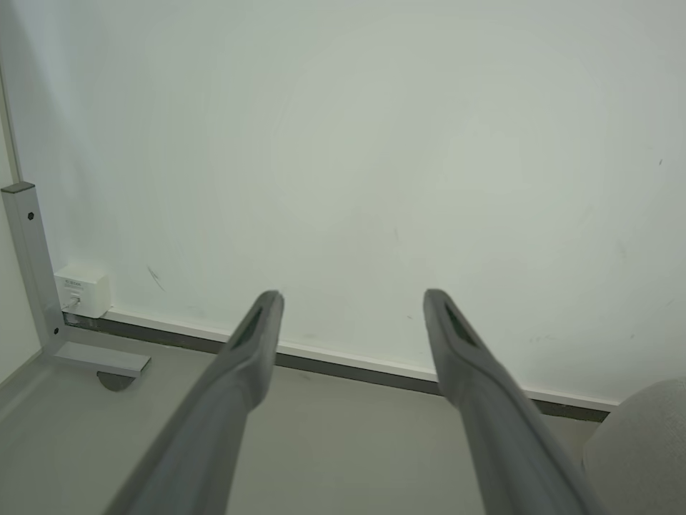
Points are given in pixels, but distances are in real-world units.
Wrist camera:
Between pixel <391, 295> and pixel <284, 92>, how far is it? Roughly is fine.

414 millimeters

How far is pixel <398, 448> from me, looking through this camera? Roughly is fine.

660 millimeters

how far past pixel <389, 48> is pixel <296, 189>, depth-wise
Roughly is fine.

94 millimeters

